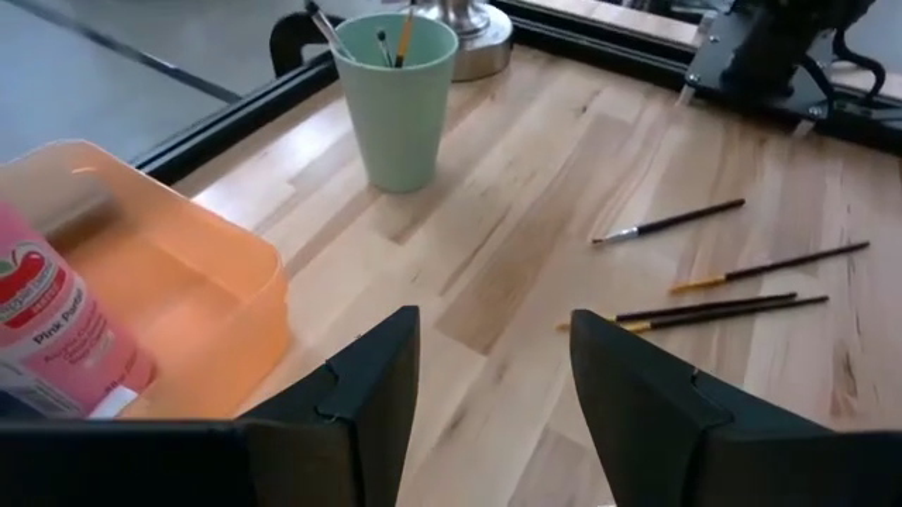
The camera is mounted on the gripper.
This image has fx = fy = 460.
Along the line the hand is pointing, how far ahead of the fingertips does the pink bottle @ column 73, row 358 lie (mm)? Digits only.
71
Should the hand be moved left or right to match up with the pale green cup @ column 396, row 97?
left
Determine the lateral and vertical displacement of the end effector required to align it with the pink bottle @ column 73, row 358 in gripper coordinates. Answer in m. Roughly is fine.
0.17 left, then 0.05 down
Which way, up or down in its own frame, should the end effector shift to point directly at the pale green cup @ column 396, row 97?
up
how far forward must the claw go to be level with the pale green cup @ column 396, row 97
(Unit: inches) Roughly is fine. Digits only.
8
